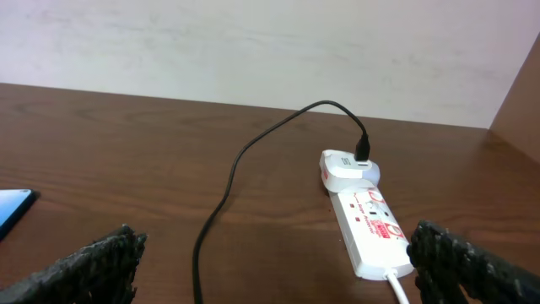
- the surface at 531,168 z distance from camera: 0.502 m
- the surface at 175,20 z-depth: 0.525 m
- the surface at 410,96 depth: 0.610 m
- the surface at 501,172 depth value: 0.479 m
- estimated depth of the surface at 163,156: 0.416 m
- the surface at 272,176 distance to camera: 0.399 m
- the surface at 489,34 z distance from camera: 0.539 m
